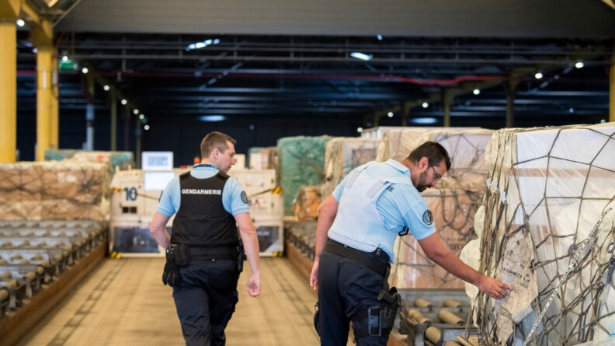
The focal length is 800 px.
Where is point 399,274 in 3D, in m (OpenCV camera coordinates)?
(0.88, 0.97, 7.63)

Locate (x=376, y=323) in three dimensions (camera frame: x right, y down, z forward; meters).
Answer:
(0.36, 0.78, 4.16)

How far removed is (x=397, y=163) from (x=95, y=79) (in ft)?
93.1

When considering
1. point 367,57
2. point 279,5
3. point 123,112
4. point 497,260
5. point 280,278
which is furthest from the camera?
point 123,112

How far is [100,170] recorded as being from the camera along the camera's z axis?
14211 mm

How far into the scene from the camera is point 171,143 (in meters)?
46.2

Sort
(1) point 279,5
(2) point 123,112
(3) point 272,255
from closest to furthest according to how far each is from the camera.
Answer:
(3) point 272,255 < (1) point 279,5 < (2) point 123,112

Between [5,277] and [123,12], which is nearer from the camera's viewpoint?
[5,277]

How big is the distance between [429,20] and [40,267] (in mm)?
14378

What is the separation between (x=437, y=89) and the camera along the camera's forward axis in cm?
3350

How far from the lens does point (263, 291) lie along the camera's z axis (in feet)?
33.9

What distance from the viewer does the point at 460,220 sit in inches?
300

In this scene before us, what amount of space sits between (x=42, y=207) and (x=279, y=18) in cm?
873

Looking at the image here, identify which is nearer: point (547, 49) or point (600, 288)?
point (600, 288)

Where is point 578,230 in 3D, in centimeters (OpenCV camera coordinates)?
(134, 28, 395)

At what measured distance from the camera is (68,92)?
35688 mm

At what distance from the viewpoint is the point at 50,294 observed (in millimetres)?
8695

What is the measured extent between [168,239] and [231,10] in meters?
15.3

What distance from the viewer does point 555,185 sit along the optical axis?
4195 millimetres

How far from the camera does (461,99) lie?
37.1m

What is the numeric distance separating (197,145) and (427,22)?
27.4m

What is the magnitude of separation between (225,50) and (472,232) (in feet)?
58.1

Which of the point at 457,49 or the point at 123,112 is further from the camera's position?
the point at 123,112
